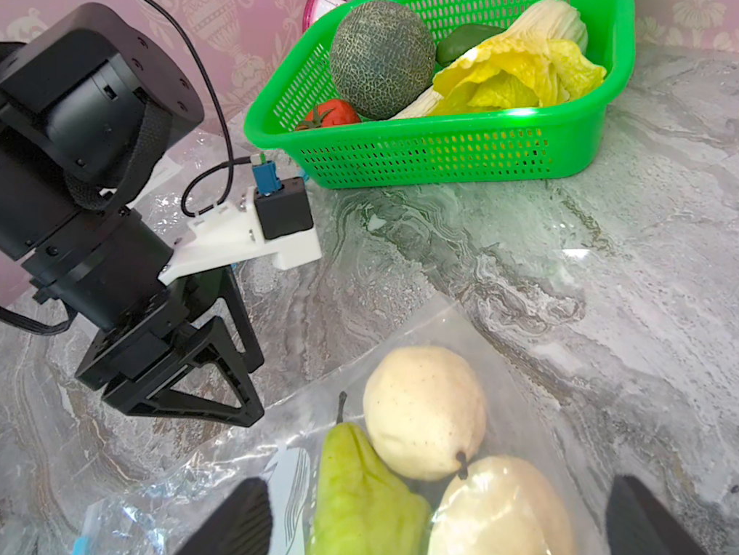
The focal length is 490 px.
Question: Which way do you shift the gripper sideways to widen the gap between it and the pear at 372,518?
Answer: right

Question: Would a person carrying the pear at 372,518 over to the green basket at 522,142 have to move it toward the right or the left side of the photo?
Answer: right

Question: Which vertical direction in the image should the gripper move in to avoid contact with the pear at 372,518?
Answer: up

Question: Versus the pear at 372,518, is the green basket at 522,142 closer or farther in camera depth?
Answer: farther

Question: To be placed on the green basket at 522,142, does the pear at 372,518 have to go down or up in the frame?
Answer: up

